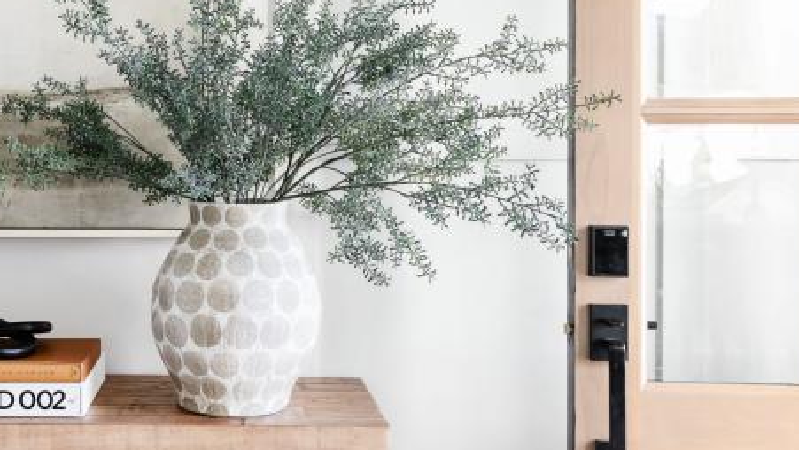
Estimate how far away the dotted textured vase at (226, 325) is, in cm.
193.5
